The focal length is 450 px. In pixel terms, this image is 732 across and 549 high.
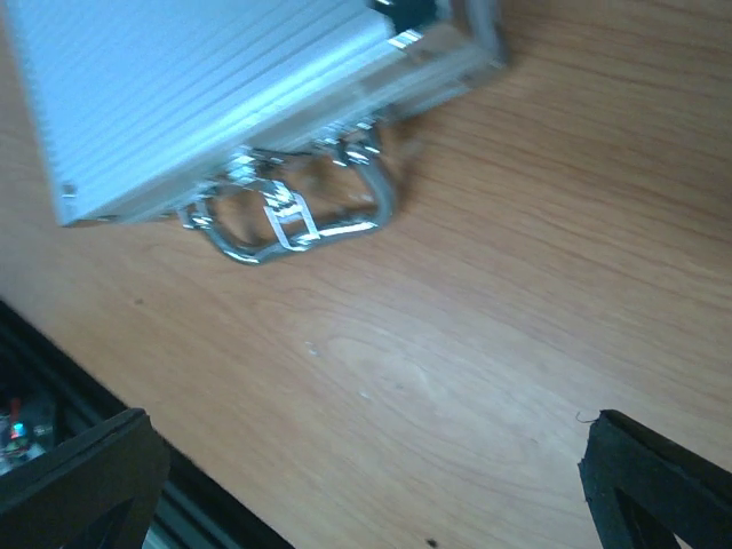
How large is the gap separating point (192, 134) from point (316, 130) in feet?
0.144

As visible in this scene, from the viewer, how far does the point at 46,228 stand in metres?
0.351

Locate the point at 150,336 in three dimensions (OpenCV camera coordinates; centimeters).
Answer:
(-14.6, 4.3, 30.1)

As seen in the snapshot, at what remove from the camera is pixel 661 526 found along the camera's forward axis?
7.6 centimetres

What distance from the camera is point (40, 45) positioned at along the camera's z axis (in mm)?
200

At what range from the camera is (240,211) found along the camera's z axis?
23.7 centimetres

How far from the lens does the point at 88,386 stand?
1.185 feet

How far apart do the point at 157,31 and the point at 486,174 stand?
5.16 inches

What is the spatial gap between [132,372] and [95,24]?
0.230 m

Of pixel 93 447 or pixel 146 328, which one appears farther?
pixel 146 328

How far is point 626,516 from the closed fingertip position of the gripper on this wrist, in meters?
0.049

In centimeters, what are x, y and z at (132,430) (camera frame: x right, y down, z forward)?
(-4.3, 2.9, 8.2)

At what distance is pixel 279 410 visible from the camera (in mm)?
246

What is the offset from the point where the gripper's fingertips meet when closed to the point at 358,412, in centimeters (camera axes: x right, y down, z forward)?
(-0.5, 3.4, 12.3)

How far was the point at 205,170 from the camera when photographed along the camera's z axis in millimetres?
179

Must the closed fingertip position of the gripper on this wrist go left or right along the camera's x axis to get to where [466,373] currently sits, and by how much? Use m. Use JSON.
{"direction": "right", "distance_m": 0.040}

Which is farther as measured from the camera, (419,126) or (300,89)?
(419,126)

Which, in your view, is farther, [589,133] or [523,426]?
[523,426]

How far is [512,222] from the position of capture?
167 mm

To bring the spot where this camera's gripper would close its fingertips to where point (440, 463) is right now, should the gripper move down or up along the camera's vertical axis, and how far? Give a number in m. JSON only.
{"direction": "down", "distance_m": 0.051}

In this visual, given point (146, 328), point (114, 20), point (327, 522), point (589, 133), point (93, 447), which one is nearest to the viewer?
point (93, 447)

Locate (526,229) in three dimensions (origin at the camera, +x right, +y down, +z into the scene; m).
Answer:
(0.059, -0.016, 0.164)

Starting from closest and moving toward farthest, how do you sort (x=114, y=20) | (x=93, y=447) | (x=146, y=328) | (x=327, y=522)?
(x=93, y=447) → (x=114, y=20) → (x=327, y=522) → (x=146, y=328)

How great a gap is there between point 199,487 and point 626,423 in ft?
0.979

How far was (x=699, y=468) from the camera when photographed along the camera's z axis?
6.4 centimetres

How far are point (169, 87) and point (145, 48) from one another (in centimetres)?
2.0

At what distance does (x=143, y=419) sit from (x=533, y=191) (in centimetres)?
14.0
